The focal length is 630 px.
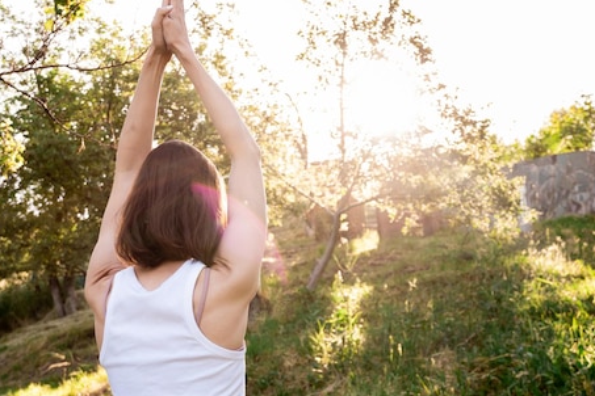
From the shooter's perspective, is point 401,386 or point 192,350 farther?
point 401,386

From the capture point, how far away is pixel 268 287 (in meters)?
10.8

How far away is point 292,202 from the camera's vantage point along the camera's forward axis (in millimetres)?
10299

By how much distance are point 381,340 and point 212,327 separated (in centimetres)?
485

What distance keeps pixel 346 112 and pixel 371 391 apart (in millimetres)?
5318

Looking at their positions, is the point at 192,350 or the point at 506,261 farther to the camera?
the point at 506,261

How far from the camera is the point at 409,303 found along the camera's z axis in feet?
23.4

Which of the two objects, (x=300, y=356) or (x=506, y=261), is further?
(x=506, y=261)

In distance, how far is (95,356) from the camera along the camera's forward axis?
10.2m

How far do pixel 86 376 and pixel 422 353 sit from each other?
468 cm

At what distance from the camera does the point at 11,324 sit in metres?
16.2

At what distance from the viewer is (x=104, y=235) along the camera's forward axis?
1.73m

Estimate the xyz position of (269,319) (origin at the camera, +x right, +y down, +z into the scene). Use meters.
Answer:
(-0.39, 1.71, 8.94)

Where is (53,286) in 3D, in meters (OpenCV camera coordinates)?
(-5.72, 2.08, 14.83)

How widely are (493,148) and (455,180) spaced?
68 centimetres

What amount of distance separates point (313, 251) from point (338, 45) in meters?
6.61

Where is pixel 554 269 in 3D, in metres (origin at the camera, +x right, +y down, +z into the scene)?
(2.83, 0.79, 7.01)

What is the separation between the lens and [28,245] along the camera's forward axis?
481 inches

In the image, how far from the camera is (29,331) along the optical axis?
13.8m

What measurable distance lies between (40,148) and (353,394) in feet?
26.1

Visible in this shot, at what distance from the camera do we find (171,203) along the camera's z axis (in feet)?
4.94

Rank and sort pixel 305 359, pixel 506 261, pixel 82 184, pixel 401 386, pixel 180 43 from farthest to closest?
pixel 82 184, pixel 506 261, pixel 305 359, pixel 401 386, pixel 180 43

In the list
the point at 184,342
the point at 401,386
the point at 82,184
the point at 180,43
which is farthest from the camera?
the point at 82,184
